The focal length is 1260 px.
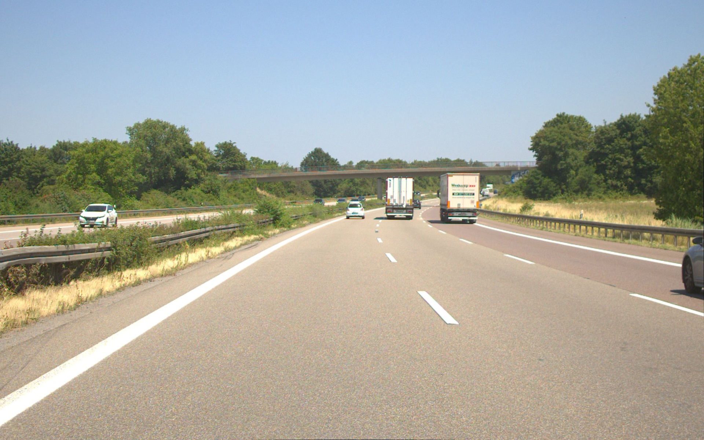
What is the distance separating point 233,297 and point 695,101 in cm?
4251

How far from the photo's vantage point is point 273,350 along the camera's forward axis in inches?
521

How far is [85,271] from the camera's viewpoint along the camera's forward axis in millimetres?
23162

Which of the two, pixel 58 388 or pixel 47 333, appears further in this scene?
pixel 47 333

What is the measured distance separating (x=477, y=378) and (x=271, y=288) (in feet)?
39.6

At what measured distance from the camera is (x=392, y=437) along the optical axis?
838cm

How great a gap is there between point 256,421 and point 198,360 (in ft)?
11.5

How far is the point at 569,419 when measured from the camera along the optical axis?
9107mm

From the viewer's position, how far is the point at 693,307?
19562mm

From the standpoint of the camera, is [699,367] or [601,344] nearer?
[699,367]

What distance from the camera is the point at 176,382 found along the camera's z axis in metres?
10.8

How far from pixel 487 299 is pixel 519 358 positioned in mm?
8096

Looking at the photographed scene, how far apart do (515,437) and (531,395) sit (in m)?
1.94

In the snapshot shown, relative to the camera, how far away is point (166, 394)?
10137 millimetres

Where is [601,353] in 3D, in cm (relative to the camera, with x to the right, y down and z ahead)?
(266, 145, 1329)

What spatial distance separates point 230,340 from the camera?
1427cm

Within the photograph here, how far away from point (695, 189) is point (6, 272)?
1822 inches

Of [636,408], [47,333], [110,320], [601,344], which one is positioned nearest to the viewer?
[636,408]

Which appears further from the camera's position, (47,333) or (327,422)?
(47,333)

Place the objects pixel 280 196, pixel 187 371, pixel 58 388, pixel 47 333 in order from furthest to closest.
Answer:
pixel 280 196
pixel 47 333
pixel 187 371
pixel 58 388

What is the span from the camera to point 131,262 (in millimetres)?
27358

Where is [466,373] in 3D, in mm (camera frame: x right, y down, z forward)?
(1072, 1441, 11517)

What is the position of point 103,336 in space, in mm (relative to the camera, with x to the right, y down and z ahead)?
(-2826, 1385, 14440)
